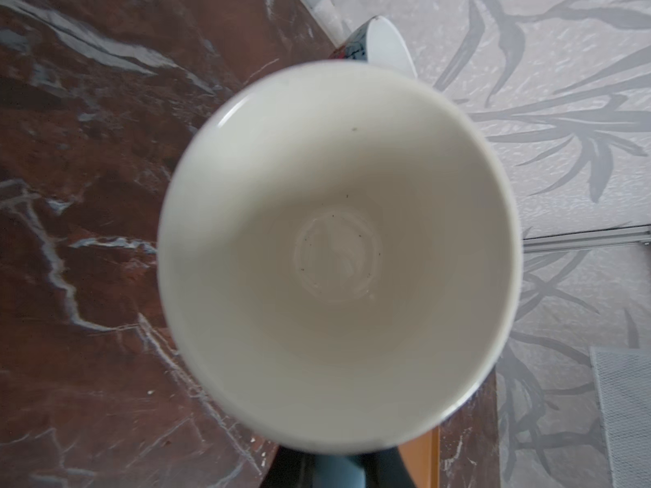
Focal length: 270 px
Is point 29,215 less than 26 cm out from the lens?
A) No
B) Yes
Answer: B)
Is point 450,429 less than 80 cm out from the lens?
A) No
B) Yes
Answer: B)
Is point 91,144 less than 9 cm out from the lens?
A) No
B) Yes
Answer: A)
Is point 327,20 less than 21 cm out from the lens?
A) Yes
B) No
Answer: B)
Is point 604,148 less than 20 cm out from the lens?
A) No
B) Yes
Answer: A)
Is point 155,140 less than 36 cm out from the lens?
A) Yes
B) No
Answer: A)
